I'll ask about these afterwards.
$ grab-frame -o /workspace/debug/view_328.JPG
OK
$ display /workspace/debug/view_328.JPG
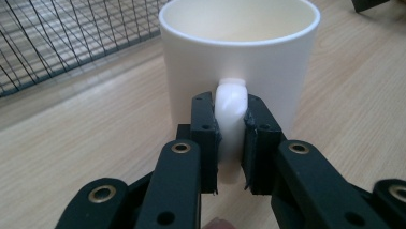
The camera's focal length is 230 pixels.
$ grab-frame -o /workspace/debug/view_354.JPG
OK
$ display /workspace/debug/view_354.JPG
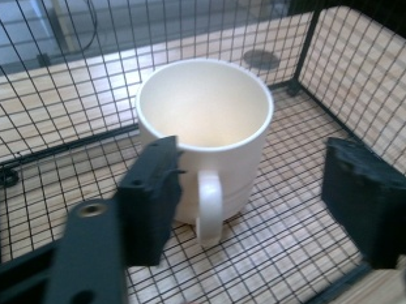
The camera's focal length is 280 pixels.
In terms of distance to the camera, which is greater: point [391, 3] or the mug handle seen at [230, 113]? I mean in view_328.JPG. point [391, 3]
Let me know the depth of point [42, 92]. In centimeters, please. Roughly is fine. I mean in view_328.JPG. approx. 20 centimeters
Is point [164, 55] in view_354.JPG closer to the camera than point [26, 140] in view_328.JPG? no
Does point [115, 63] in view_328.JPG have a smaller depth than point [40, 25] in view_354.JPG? yes
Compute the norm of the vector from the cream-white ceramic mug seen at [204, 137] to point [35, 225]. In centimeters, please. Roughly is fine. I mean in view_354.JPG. approx. 14 centimeters
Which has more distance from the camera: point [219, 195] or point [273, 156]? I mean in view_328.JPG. point [219, 195]
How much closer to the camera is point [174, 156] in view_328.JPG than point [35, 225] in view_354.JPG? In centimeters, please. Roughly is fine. 15 centimeters
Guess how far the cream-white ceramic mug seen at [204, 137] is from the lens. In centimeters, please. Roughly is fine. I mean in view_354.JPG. approx. 22 centimeters
